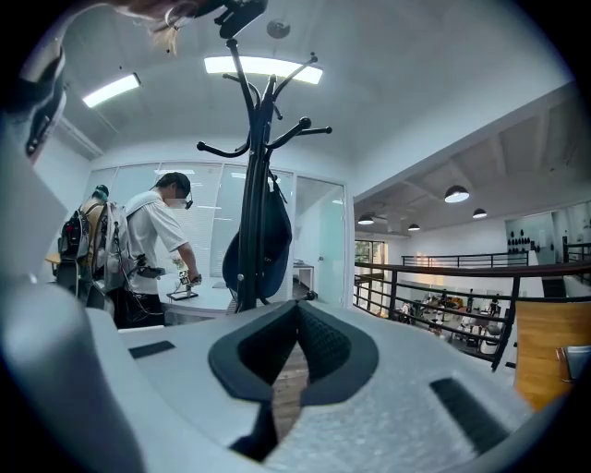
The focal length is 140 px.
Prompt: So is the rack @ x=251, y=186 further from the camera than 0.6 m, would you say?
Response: No

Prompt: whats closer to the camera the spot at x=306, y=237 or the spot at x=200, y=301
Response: The spot at x=200, y=301

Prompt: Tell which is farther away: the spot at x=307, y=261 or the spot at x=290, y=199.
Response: The spot at x=307, y=261

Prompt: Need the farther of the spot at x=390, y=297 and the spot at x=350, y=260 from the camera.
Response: The spot at x=350, y=260

